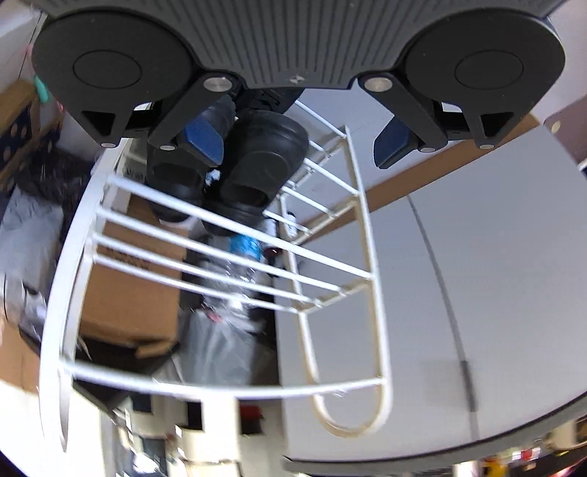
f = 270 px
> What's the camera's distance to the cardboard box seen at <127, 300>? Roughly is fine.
51 centimetres
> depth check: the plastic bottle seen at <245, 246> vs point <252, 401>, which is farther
point <252, 401>
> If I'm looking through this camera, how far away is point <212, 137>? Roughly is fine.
12 centimetres
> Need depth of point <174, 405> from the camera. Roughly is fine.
82 centimetres
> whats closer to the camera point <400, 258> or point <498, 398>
point <498, 398>
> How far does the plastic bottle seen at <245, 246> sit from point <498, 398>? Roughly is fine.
77 centimetres
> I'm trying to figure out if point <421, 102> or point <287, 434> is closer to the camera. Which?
point <421, 102>
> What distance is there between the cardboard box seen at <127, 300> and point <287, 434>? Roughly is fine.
55 centimetres
